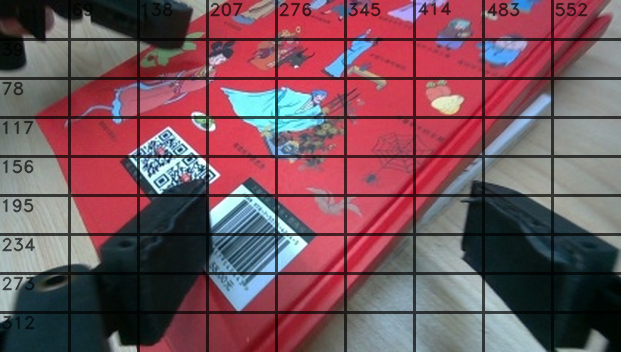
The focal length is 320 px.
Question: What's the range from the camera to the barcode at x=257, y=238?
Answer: 93 millimetres

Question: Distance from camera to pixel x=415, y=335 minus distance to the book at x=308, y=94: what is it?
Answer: -23 millimetres

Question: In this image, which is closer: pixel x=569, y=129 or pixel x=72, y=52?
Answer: pixel x=569, y=129

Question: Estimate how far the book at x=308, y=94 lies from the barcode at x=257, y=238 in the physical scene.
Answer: 70 millimetres

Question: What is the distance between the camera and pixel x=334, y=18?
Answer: 165 millimetres

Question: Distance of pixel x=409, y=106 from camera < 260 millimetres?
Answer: yes

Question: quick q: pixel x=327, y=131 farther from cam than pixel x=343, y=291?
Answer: yes

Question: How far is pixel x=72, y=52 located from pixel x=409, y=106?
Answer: 281 millimetres

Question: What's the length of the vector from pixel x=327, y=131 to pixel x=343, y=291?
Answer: 60 millimetres

